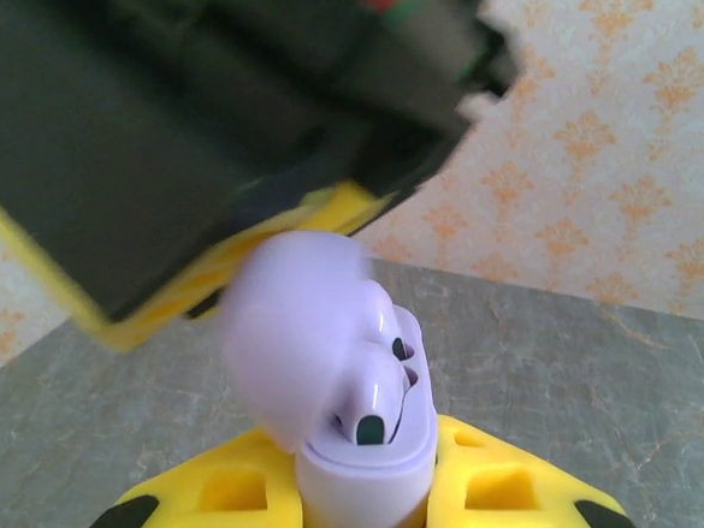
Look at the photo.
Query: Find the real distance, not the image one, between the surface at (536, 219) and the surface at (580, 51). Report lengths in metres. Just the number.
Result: 0.187
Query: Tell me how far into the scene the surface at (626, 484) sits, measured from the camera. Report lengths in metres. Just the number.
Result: 0.338
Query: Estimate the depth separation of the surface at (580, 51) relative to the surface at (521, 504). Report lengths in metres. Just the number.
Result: 0.391
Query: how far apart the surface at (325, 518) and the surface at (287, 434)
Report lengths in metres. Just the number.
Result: 0.013
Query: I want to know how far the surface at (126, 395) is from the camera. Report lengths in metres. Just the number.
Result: 0.431
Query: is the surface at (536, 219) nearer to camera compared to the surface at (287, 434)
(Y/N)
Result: N.
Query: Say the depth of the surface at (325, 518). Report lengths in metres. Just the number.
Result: 0.061
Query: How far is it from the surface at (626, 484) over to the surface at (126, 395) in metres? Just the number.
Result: 0.419
